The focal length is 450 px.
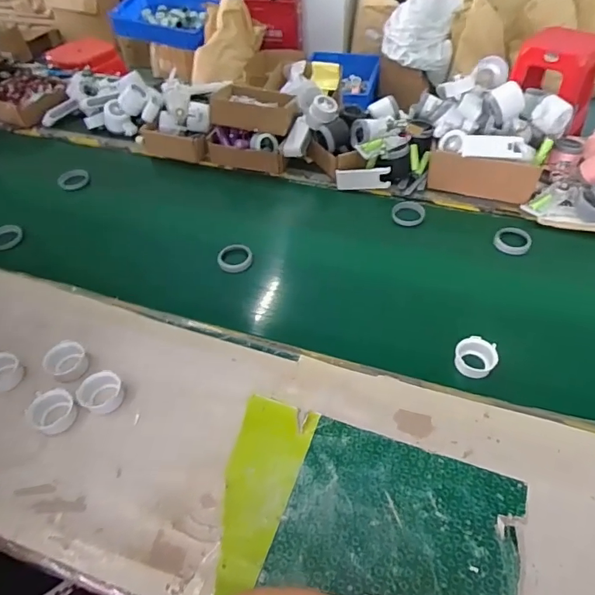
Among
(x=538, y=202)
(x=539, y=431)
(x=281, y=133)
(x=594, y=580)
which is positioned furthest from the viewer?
(x=281, y=133)

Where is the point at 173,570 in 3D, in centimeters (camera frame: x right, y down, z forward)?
(-12.9, 28.5, 46.8)

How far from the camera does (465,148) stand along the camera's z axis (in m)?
0.824

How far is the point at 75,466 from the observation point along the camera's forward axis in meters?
0.546

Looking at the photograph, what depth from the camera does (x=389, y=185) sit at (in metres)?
0.892

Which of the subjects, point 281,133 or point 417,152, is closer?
point 417,152

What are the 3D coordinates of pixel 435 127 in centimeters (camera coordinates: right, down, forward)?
(26.4, -32.3, 87.3)

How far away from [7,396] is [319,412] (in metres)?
0.410

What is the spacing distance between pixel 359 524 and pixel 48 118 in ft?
3.822

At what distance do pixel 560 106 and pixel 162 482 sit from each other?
88.2 cm

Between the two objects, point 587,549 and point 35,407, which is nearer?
point 587,549

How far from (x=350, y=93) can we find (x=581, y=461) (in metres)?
2.374

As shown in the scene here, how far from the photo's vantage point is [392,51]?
2330 mm

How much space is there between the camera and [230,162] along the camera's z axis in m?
1.010

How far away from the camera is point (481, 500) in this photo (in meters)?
0.495

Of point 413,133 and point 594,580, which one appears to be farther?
point 413,133

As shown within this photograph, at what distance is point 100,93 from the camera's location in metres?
1.158

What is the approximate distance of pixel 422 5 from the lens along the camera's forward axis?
2.240 meters

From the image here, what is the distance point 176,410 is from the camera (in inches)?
23.10

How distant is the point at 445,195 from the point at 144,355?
2.023 ft

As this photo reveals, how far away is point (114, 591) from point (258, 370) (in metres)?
0.296

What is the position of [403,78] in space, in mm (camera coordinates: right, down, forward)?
(546, -1128, 2379)

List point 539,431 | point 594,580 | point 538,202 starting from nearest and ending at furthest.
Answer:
point 594,580 < point 539,431 < point 538,202
